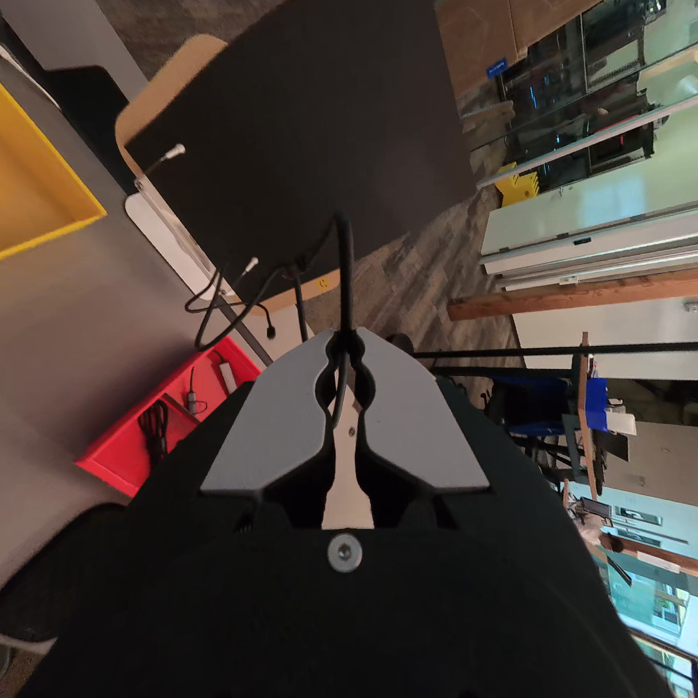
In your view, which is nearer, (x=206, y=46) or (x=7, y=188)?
(x=206, y=46)

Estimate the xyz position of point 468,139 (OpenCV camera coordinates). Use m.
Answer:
(1.551, -2.735, 3.815)

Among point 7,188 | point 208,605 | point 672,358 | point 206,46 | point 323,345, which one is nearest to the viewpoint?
point 208,605

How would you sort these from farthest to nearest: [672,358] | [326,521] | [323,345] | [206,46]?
[672,358], [326,521], [206,46], [323,345]

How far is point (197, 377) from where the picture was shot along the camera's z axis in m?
0.62

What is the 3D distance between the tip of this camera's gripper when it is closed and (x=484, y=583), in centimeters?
11.0

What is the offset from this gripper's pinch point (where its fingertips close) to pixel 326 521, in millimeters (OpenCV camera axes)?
(-69, 548, 775)

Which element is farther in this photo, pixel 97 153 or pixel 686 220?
pixel 686 220

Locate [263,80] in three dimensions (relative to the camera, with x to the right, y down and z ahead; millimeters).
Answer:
(-104, -327, 356)

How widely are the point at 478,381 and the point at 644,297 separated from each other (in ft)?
6.22

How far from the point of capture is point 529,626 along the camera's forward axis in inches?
1.67

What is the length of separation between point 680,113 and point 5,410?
6320 mm

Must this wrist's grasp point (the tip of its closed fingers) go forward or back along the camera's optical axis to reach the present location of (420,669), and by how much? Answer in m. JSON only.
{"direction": "back", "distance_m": 0.107}

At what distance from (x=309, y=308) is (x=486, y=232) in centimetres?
361.7

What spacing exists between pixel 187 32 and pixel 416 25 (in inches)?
64.63

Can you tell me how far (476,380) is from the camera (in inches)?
150.21

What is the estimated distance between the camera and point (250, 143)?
15.57 inches

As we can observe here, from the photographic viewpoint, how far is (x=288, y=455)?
7.2 cm

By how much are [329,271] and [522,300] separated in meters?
2.79

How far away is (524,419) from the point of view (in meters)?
2.83

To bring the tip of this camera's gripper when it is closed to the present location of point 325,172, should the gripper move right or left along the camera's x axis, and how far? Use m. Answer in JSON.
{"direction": "left", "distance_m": 0.031}

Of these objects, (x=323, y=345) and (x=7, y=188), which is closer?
(x=323, y=345)

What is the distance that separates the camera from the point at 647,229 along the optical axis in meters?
2.97

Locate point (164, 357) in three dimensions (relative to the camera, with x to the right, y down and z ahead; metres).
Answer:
(-0.365, 0.016, 0.579)

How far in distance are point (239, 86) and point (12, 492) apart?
64.9 centimetres

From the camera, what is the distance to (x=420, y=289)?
9.211ft

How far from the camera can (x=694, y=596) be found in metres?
4.17
